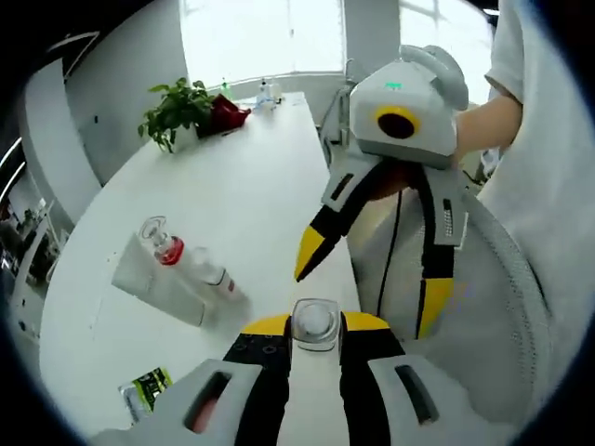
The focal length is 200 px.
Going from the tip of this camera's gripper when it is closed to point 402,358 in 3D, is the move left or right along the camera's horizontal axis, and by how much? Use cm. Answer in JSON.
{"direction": "right", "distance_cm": 4.0}

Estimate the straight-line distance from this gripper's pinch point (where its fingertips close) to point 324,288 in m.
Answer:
0.181

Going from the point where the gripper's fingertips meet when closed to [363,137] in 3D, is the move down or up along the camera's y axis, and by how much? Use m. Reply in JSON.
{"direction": "up", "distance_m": 0.109}

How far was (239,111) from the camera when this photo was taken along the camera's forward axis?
814mm

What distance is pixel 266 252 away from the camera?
0.347 metres

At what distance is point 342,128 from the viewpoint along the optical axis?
2042 mm

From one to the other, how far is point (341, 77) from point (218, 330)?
92.34 inches

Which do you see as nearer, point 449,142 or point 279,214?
point 449,142

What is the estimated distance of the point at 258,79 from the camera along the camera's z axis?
169.5cm

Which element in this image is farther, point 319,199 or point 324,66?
point 324,66

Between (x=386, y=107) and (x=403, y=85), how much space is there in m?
0.018

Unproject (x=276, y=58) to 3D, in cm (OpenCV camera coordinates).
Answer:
(-26.9, -177.8, 156.1)

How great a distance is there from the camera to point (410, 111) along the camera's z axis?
8.4cm

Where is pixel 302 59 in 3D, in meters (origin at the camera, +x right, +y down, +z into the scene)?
(0.013, -1.774, 1.588)

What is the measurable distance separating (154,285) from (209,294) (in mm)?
123

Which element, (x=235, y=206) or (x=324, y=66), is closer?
(x=235, y=206)

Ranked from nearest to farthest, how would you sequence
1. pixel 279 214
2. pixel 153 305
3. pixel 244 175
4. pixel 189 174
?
pixel 153 305 < pixel 279 214 < pixel 244 175 < pixel 189 174

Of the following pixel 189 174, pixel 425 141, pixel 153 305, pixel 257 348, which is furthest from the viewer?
pixel 189 174

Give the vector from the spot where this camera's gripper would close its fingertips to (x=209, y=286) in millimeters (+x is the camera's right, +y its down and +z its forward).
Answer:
(-113, 31, 96)

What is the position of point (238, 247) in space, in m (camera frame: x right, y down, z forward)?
(-0.119, 0.047, 0.357)

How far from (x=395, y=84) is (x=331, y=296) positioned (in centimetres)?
27.8

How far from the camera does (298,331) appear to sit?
0.099 meters

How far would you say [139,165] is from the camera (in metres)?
0.728

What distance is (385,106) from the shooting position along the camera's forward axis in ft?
0.294

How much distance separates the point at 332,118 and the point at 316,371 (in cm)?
226.8

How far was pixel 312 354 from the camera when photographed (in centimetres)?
22.4

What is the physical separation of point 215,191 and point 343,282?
1.292 ft
